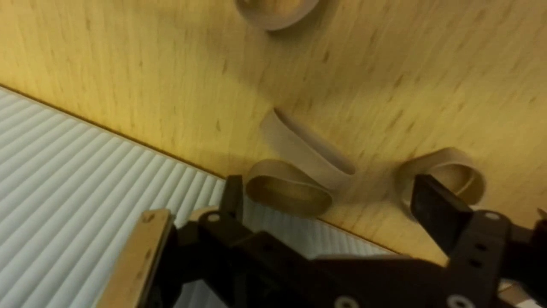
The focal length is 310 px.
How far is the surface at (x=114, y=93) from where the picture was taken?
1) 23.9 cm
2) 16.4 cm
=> 2
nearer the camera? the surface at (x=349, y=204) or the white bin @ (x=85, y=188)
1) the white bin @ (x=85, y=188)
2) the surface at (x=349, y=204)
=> 1
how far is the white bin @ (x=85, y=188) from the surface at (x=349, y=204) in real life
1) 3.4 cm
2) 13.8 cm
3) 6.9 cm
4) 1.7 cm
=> 2
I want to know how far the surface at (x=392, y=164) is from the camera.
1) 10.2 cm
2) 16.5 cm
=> 2
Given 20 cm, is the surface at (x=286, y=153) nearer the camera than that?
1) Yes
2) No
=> 1
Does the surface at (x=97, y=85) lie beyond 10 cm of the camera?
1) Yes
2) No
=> 1
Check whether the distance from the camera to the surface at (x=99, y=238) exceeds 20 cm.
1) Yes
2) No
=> 2
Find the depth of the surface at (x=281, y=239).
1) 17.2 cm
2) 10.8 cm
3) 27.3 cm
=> 1
